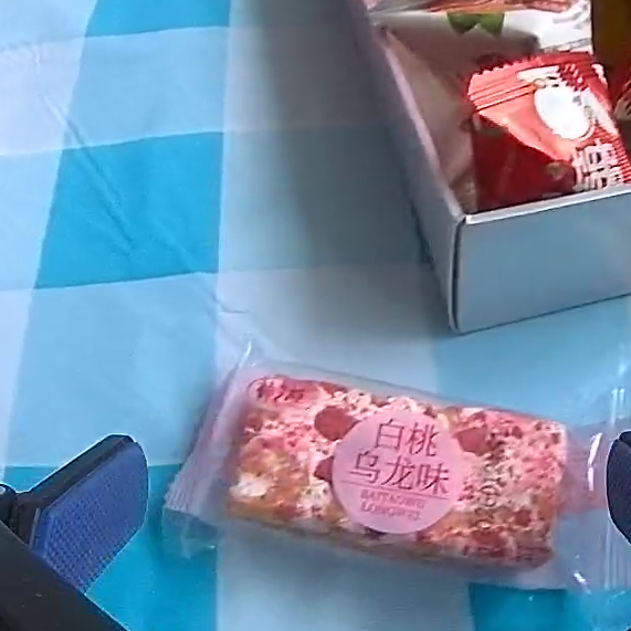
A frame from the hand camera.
- If a reach ended at the pink peach bar instead of the red snack packet at 540,114, which way must the arm go to fix it, right or left?
- Right.
- In a horizontally flipped copy of this photo, is the red snack packet at 540,114 to the left or right of the pink peach bar?
- Left.
